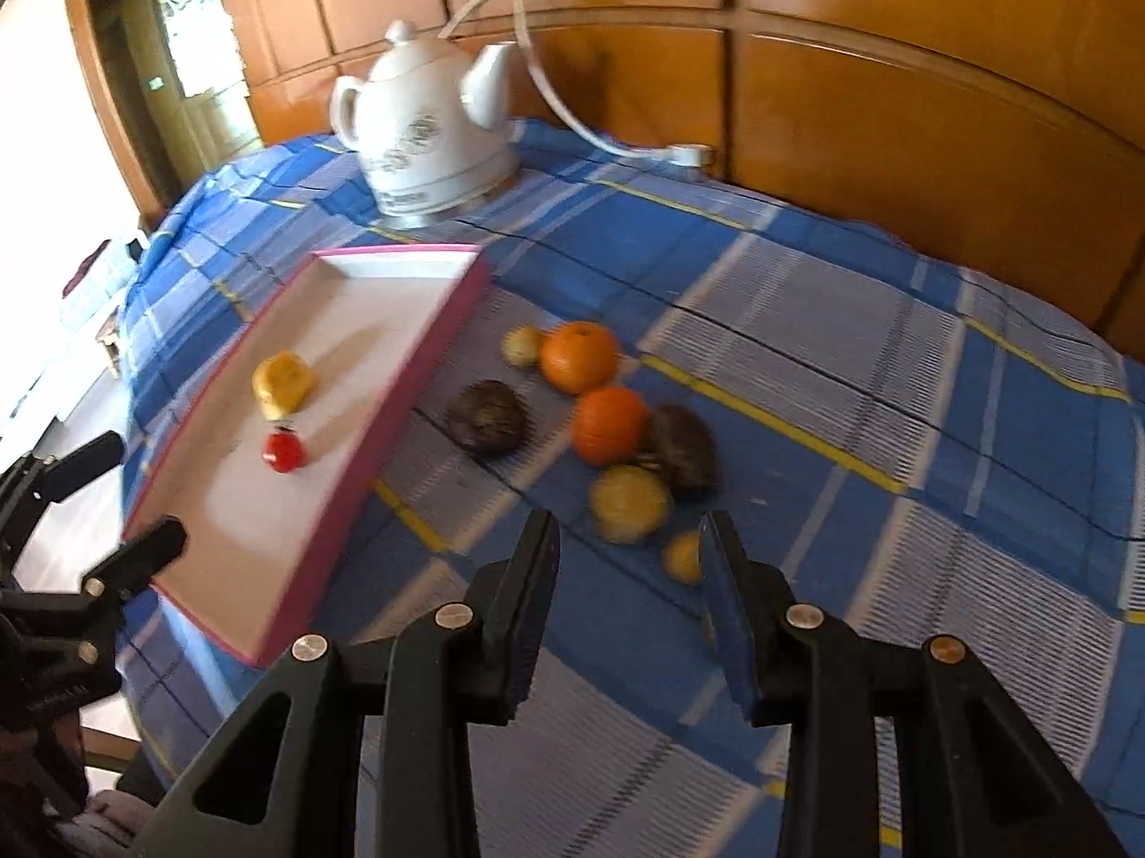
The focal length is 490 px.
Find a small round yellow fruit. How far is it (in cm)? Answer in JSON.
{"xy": [520, 348], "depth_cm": 27.5}
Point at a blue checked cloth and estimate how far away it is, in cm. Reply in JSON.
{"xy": [937, 452], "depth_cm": 23.1}
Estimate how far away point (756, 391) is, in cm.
26.9
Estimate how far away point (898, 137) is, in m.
0.310
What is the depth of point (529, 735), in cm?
16.3
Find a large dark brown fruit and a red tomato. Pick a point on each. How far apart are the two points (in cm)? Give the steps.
Large dark brown fruit: pixel (485, 415), depth ≈ 24.1 cm
Red tomato: pixel (281, 452), depth ≈ 23.2 cm
Offset across the image ≈ 13.1 cm
Depth offset = 24.1 - 23.2 = 0.9 cm
Distance = √(offset across the image² + depth offset²) = √(13.1² + 0.9²) = 13.1 cm
